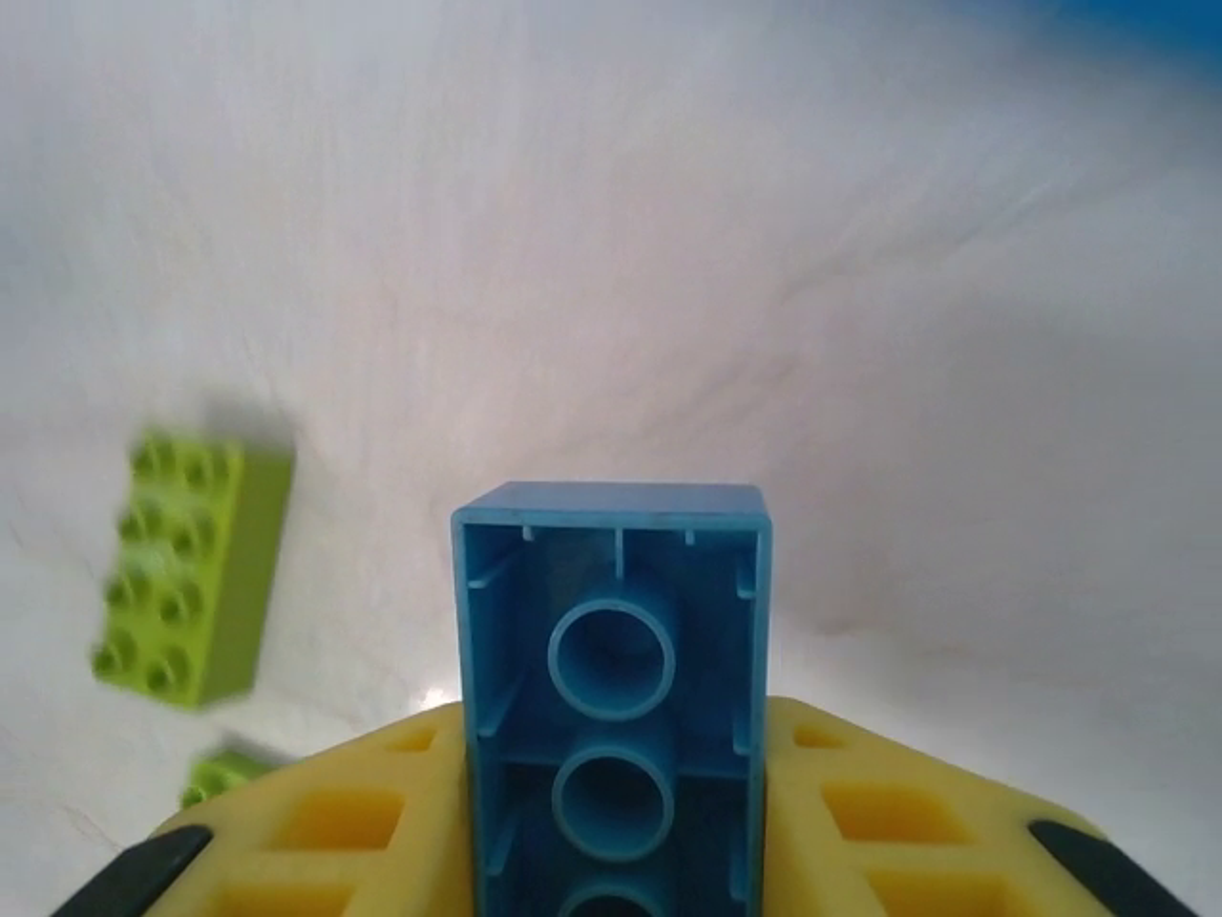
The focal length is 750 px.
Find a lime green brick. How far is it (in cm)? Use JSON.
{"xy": [188, 587], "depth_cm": 17.2}
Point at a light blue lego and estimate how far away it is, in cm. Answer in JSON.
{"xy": [613, 600], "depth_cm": 7.7}
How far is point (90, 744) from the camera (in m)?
0.202
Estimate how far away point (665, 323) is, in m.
0.167
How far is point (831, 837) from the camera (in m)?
0.061
